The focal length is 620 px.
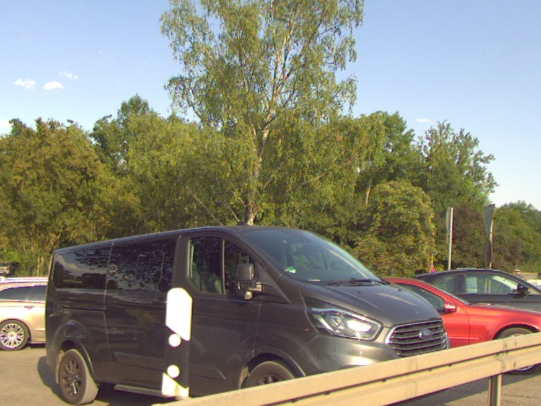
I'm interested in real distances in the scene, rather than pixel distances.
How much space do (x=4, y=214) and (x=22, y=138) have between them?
3.43 meters

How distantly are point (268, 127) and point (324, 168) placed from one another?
8.88 feet

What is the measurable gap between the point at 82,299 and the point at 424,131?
2689 inches

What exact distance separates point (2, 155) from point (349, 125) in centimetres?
1575

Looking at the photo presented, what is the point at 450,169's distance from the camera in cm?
6749

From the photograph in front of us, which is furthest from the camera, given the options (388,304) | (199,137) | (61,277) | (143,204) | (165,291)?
(143,204)

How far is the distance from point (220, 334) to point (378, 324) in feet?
4.94

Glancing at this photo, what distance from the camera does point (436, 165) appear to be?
78464 millimetres

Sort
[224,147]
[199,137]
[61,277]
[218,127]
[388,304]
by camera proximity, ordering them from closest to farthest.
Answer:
[388,304], [61,277], [224,147], [199,137], [218,127]

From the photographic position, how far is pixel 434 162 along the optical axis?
3114 inches

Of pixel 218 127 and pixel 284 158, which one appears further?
pixel 218 127

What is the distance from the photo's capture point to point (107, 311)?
6998 millimetres

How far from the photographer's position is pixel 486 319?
8884mm

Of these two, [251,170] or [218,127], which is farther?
[218,127]

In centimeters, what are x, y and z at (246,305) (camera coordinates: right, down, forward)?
(-22, 91, 566)

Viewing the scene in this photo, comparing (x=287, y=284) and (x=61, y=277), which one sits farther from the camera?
(x=61, y=277)

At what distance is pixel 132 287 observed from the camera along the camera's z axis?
22.3 ft

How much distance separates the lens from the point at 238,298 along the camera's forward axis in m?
5.73

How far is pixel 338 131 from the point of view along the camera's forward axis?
820 inches

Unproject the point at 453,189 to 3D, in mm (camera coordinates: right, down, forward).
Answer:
(18944, -1166, 67232)

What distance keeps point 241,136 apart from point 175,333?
18.7 metres

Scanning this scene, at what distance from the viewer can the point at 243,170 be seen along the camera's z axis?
2176 cm

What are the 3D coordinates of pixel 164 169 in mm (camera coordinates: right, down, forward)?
(-4102, -1244, 23647)
